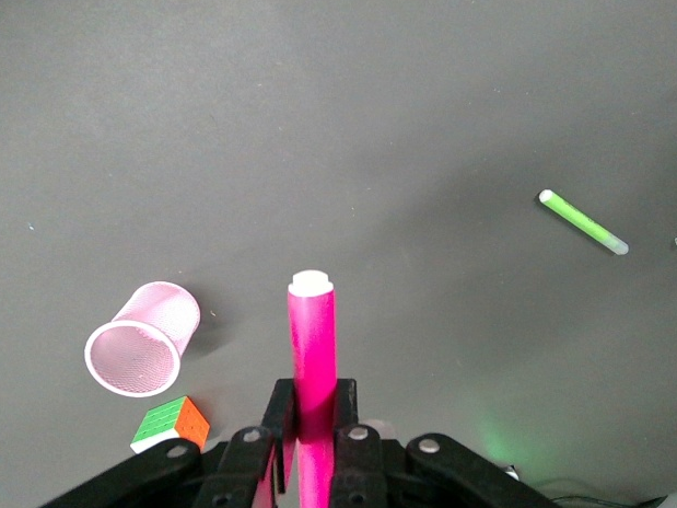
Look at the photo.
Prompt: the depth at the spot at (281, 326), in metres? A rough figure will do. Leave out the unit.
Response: 0.52

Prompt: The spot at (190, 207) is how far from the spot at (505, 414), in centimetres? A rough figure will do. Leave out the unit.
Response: 50

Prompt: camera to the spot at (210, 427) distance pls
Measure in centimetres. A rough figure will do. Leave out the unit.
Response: 57

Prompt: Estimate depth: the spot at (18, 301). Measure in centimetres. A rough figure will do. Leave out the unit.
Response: 49

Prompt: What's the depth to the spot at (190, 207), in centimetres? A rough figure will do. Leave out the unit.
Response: 46

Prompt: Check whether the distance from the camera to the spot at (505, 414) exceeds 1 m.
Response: No.

